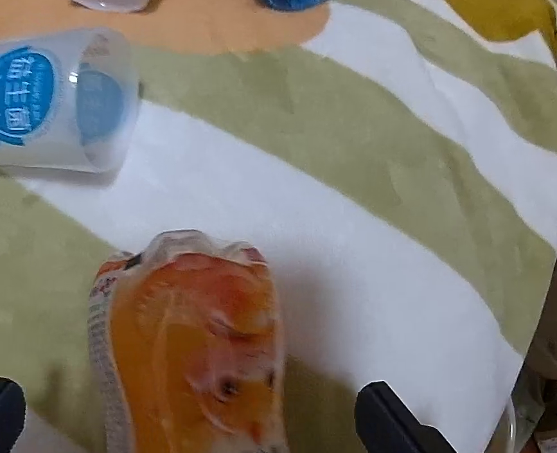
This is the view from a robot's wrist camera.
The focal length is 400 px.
[request] the camera and the point at (225, 348) more than 6.5 centimetres apart? Yes or no?
[reply] Yes.
[request] From the camera, how far is the point at (51, 8), in cm? Leave out the unit.
[reply] 19.7
[request] I need the actual distance from the point at (225, 348) to the point at (342, 397), not the on-screen one. Use cm. Leave out the unit.
[reply] 7.0
[request] What's the range from the camera to the point at (342, 397), in cm? Leave out the unit.
[reply] 13.7
[request] How far off is the point at (488, 374) from whoever took this picture, in cm? Leave out the unit.
[reply] 16.6
[request] Which is the more faraway one, the point at (78, 0) or the point at (332, 441)?
[reply] point at (78, 0)
[request] Looking at this photo, what's the depth of the point at (353, 137), in cm? Leave out the unit.
[reply] 18.3
